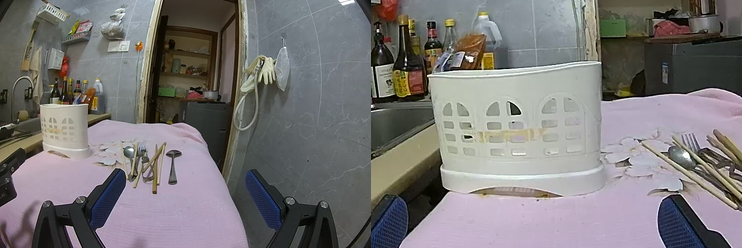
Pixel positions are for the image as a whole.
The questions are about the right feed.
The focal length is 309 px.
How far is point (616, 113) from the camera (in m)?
0.578
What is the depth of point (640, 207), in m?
0.263
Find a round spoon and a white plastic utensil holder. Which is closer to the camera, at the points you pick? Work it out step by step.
Round spoon: pixel (682, 157), depth ≈ 35.3 cm
White plastic utensil holder: pixel (521, 126), depth ≈ 29.8 cm
Compare the depths: 29.8 < 35.3
Answer: white plastic utensil holder
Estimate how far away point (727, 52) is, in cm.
119.3
